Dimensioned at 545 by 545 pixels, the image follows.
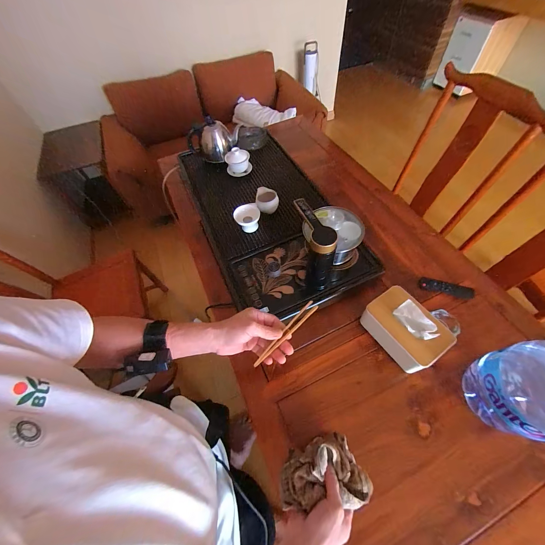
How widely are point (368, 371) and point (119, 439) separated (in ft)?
1.801

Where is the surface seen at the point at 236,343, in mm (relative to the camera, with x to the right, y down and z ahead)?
(-66, 128, 440)

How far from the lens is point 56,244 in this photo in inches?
79.42

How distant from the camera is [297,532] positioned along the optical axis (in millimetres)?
370

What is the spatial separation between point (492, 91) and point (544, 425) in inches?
41.78

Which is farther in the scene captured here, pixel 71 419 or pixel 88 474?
pixel 71 419

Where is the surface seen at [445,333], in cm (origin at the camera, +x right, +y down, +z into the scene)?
(39.7, 14.1, 56.0)

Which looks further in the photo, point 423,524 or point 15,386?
point 423,524

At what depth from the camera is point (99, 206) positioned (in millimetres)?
2123

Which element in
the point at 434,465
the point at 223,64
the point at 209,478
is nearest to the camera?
the point at 209,478

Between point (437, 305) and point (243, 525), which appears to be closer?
point (243, 525)

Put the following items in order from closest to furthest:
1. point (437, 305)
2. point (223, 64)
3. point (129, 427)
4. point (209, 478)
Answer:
point (129, 427)
point (209, 478)
point (437, 305)
point (223, 64)

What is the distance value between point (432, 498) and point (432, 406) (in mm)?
171

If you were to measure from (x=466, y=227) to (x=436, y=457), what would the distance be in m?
1.201

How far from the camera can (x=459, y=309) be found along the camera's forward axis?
2.296 feet

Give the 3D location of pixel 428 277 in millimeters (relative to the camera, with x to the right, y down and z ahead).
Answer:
(485, 15, 759)

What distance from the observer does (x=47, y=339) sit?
10.70 inches

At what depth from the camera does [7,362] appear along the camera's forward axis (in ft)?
0.726

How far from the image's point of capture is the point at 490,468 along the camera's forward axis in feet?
1.663

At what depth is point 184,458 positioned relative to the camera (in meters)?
0.347

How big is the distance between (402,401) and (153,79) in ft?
8.077

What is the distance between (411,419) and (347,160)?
0.974m

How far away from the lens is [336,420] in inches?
22.39
